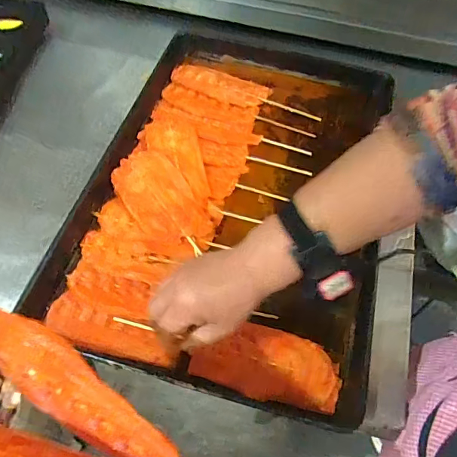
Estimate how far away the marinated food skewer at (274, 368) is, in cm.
49.6
